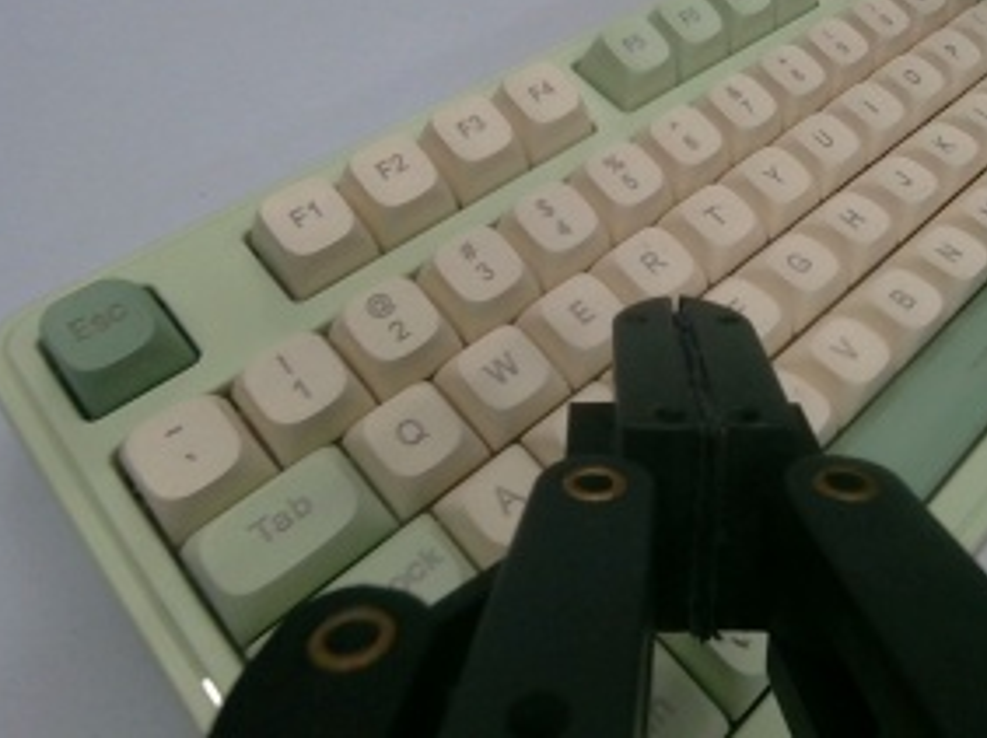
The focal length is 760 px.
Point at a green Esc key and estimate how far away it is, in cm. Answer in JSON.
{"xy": [113, 341], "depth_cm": 12.2}
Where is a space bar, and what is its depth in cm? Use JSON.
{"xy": [918, 431], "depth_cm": 13.7}
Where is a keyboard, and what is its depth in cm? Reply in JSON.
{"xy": [908, 141], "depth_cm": 18.3}
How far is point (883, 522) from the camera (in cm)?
6.5
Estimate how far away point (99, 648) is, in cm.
13.1
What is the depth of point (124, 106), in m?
0.206
